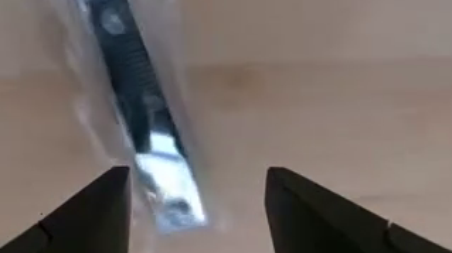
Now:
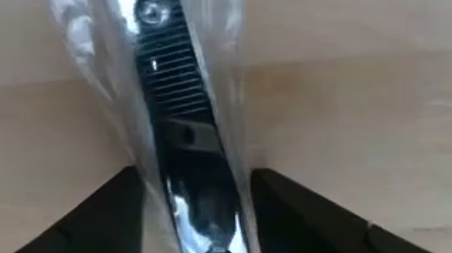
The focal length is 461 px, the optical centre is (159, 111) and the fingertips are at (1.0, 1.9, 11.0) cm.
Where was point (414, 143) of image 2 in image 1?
[345, 130]
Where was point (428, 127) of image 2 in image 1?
[353, 117]
